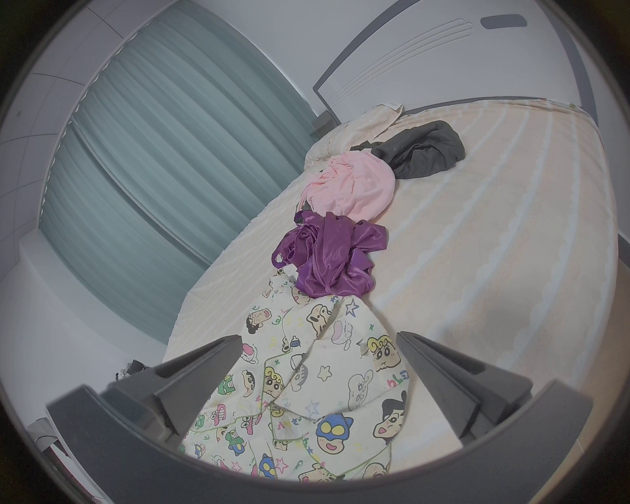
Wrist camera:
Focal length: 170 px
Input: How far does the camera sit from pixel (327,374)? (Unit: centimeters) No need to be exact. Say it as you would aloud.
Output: Nineteen centimetres.
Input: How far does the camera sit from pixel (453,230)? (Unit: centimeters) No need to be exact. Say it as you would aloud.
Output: Twenty centimetres.
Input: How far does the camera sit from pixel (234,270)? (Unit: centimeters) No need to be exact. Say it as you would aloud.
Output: Seventy-three centimetres.
